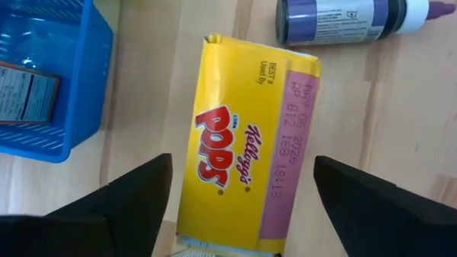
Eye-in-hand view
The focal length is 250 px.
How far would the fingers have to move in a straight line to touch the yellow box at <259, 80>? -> 0.045 metres
